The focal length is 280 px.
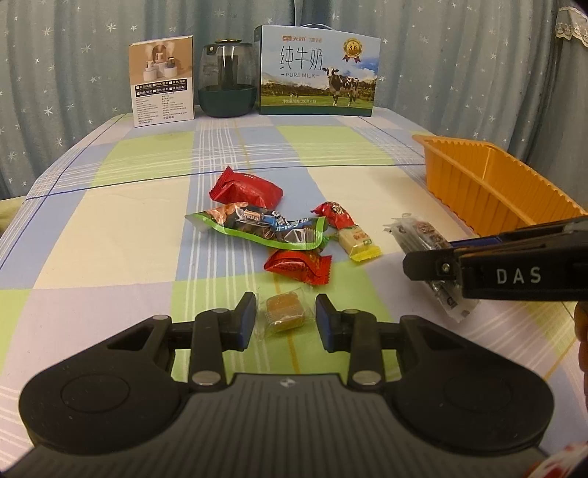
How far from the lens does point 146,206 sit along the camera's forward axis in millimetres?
265

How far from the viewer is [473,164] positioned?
350 millimetres

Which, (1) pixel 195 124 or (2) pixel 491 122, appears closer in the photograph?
(1) pixel 195 124

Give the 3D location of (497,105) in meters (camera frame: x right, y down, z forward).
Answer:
(0.888, -0.534, 0.809)

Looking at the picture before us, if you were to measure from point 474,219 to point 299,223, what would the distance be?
0.207 meters

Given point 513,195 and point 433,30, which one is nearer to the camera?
point 513,195

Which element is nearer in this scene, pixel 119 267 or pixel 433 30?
pixel 119 267

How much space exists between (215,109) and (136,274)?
0.427 m

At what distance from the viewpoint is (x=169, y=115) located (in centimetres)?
49.6

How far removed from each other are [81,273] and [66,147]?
0.765 meters

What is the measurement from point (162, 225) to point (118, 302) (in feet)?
0.307

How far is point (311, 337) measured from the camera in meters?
0.164

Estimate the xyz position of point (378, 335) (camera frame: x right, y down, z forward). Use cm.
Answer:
(3.0, 3.4, 8.2)

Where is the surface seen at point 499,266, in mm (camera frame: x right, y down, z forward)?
(82, 13, 82)

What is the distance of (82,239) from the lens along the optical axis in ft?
0.714

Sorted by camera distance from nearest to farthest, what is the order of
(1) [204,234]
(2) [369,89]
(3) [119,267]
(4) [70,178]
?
(3) [119,267]
(1) [204,234]
(4) [70,178]
(2) [369,89]

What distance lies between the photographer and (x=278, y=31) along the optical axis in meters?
0.445

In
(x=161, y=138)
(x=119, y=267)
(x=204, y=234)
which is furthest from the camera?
(x=161, y=138)

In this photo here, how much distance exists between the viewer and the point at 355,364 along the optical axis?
0.066 metres

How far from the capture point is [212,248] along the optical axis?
22.4cm

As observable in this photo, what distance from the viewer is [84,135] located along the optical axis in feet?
2.135

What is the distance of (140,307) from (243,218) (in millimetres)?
104

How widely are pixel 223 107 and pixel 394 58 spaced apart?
0.583 m
